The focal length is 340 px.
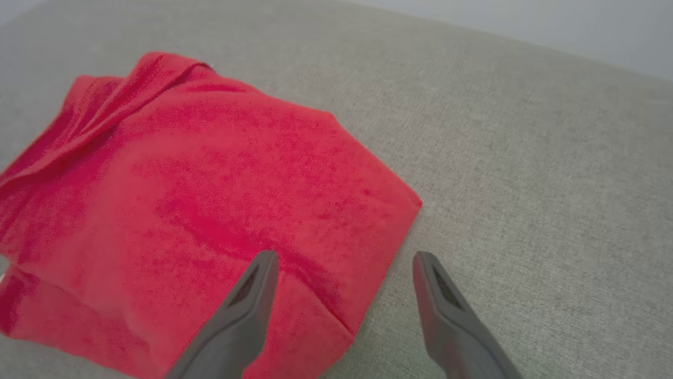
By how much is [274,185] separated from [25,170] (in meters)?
0.14

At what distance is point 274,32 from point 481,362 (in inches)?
13.51

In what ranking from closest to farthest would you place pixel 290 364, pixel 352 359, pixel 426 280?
pixel 426 280, pixel 290 364, pixel 352 359

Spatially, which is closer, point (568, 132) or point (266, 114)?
point (266, 114)

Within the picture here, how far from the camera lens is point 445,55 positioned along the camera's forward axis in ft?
0.98

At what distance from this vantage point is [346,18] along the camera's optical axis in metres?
0.35

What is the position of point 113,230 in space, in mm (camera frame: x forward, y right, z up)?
(147, -96, -18)

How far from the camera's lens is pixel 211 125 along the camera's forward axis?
0.554 feet

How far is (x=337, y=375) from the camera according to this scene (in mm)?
158

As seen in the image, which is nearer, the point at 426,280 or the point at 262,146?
the point at 426,280

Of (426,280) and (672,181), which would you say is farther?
(672,181)

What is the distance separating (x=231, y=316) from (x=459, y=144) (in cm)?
19.3

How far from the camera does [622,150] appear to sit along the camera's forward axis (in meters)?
0.22

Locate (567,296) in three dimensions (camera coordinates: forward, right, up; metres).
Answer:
(0.166, 0.116, -0.053)

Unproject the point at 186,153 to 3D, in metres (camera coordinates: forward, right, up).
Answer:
(0.157, -0.068, 0.016)

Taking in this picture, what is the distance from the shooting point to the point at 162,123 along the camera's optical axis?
0.18m

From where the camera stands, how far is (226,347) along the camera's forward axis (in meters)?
0.07

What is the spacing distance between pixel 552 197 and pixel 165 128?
8.62 inches

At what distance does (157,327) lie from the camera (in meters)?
0.13

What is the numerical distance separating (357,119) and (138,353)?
0.19m

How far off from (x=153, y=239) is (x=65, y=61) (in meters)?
0.33

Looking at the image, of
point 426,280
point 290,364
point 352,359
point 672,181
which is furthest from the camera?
point 672,181

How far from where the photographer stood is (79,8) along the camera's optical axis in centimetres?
45.0
